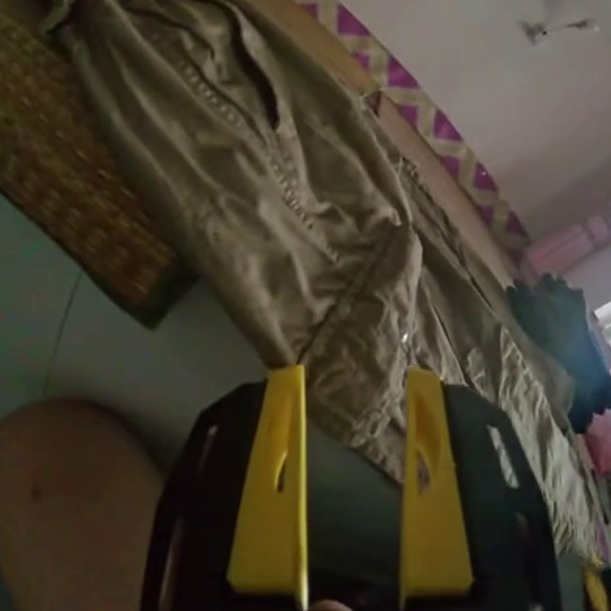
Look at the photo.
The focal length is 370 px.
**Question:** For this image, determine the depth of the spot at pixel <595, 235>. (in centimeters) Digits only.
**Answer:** 173.9

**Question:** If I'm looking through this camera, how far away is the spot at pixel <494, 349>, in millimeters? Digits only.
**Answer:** 479

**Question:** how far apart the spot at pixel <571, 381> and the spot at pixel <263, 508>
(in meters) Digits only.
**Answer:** 1.033

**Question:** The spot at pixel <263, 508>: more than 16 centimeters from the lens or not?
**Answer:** No.

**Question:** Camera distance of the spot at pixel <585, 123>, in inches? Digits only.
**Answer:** 64.1

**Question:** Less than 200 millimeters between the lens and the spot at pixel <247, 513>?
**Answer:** Yes.

